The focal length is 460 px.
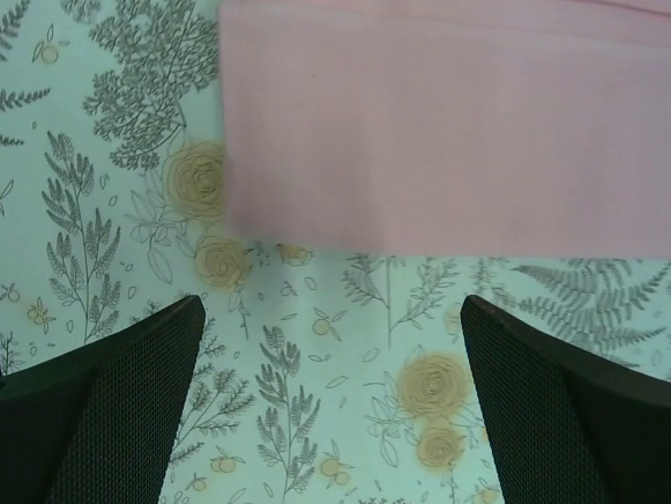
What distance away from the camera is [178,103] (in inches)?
8.61

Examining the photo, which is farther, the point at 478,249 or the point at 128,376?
the point at 478,249

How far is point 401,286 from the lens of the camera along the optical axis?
0.252 metres

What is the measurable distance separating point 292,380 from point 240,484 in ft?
0.237

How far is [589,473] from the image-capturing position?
7.4 centimetres

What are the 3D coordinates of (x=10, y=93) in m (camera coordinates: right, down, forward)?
(-0.152, -0.074, 0.209)

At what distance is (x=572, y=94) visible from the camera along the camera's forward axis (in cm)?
24.0

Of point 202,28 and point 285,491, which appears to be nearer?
point 202,28

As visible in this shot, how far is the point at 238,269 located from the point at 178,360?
0.116m

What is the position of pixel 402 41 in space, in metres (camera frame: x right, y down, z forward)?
(0.033, -0.105, 0.224)

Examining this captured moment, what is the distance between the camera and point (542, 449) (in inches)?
3.60

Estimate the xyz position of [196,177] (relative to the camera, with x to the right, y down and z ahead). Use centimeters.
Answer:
(-7.0, -3.7, 22.7)

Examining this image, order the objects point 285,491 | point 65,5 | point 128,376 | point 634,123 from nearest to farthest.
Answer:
point 128,376 → point 65,5 → point 634,123 → point 285,491

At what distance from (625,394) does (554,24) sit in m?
0.223

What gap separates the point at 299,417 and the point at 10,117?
21.3cm

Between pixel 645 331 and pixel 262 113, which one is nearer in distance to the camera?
pixel 262 113

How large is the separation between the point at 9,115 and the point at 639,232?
1.112 ft

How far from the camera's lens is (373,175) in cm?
23.7

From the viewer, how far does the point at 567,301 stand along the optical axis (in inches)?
10.46

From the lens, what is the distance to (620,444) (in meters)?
0.066

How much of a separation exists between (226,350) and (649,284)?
0.251 metres

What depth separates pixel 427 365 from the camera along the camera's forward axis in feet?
0.866

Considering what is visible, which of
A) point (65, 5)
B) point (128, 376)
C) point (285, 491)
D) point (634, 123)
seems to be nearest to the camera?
point (128, 376)
